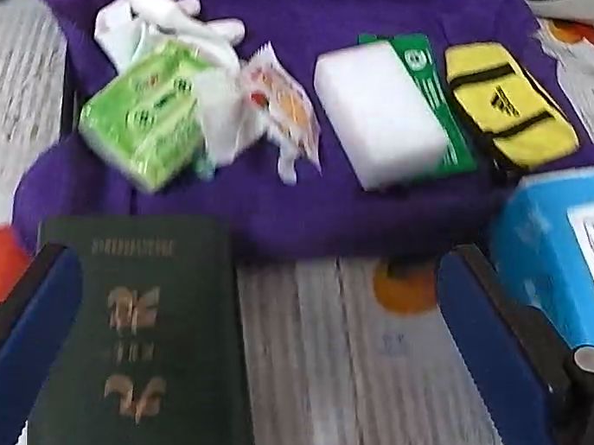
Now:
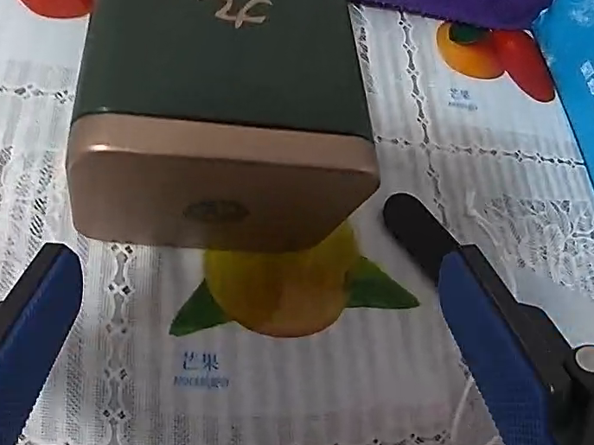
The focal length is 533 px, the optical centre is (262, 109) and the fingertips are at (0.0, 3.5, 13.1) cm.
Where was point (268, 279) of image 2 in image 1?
out of view
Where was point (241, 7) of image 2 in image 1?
[140, 394]
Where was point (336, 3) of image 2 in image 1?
[228, 366]
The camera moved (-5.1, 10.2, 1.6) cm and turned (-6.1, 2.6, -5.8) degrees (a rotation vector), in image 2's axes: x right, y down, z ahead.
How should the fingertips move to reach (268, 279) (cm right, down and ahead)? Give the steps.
Match in image 1: out of view, so can't triangulate
Depth: about 17.1 cm
Right of the camera: about 0.2 cm
Down from the camera: about 5.7 cm
From the fingertips = (right, down, depth) - fingertips = (0.2, 5.7, 17.1) - (0.0, 3.5, 13.1) = (0.2, 2.2, 4.0) cm
Is that point where the fingertips would close? no
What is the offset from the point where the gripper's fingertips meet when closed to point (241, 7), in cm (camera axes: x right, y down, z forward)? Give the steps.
Match in image 1: (140, 394)
Lens distortion: too large to triangulate
Depth: about 14.7 cm
Right of the camera = (x - centre x) * depth / focal length = (241 - 262) * 14.7 / 533 = -0.6 cm
Down from the camera = (y - centre y) * depth / focal length = (7 - 109) * 14.7 / 533 = -2.8 cm
From the fingertips = (right, down, depth) - fingertips = (-0.6, -2.8, 14.7) - (0.0, 3.5, 13.1) = (-0.6, -6.3, 1.6) cm
Is that point where the fingertips would close? no
